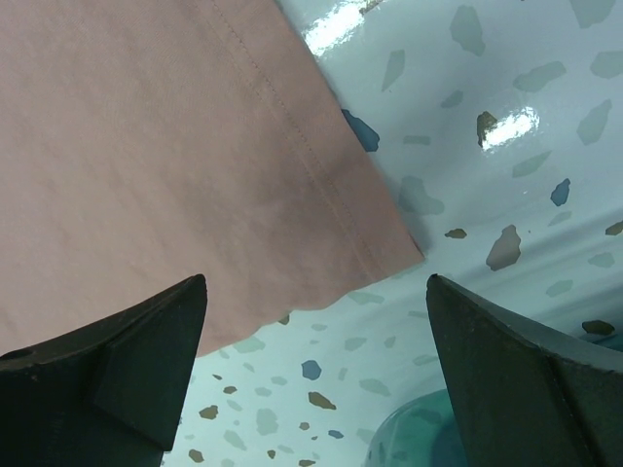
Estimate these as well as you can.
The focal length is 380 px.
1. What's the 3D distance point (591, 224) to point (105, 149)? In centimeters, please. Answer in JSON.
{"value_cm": 21.6}
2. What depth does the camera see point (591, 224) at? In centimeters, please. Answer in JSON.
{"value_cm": 15.4}
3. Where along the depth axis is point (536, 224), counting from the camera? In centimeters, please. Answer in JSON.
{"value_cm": 15.8}
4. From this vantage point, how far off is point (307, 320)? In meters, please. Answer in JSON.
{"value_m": 0.205}
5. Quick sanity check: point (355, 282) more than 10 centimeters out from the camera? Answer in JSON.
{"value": true}
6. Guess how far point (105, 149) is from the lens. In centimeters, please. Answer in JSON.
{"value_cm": 17.9}
